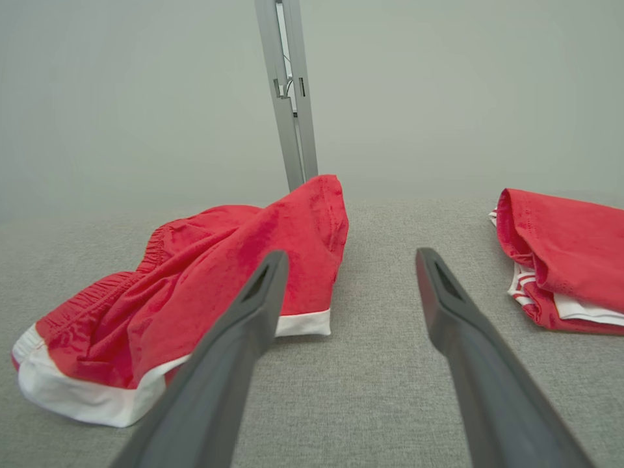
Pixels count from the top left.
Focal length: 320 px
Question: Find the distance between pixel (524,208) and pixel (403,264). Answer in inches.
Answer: 5.0

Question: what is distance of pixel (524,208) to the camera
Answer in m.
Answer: 0.283

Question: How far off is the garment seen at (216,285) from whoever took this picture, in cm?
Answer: 20.4

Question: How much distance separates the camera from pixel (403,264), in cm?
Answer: 29.5

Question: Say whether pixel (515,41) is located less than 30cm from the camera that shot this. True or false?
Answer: false

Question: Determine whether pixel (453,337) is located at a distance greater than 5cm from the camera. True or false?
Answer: true

